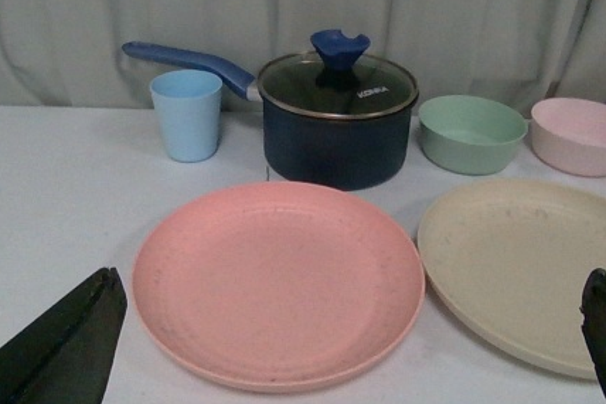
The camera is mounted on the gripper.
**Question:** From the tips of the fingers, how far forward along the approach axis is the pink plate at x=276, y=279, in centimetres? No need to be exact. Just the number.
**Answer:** 28

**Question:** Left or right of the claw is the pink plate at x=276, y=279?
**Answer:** left

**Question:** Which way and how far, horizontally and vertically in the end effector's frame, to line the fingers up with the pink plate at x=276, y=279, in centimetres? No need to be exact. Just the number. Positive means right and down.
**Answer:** -2, 26

